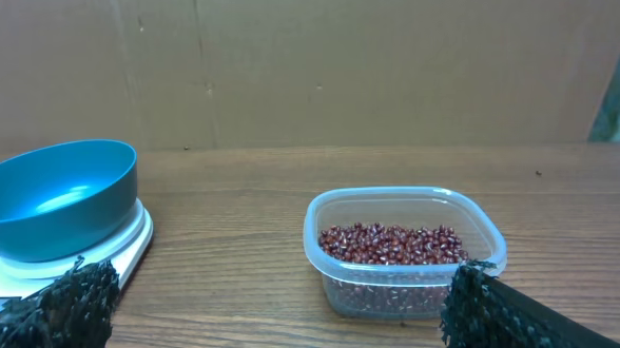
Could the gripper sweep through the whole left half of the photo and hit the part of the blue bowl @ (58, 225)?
yes

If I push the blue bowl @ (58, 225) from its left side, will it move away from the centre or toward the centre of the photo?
toward the centre

